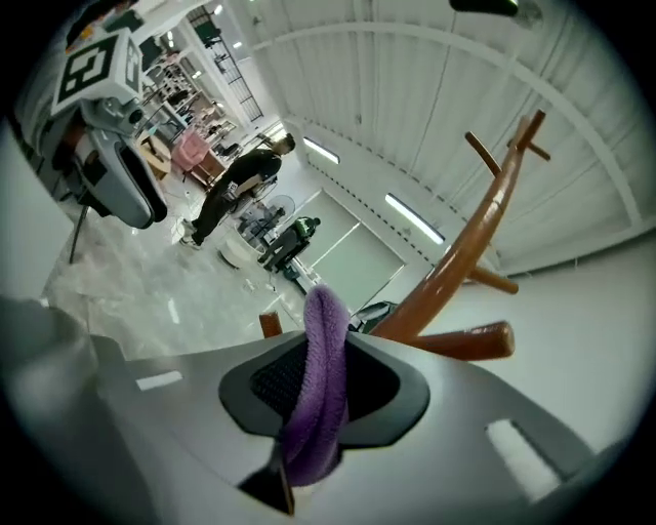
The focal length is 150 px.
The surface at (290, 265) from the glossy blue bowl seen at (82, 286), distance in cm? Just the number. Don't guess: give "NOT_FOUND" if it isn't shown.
NOT_FOUND
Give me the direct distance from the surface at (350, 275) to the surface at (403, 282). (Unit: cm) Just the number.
132
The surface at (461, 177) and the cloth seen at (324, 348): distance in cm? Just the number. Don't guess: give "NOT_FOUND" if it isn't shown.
222
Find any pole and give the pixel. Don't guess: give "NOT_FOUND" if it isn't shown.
(461, 266)
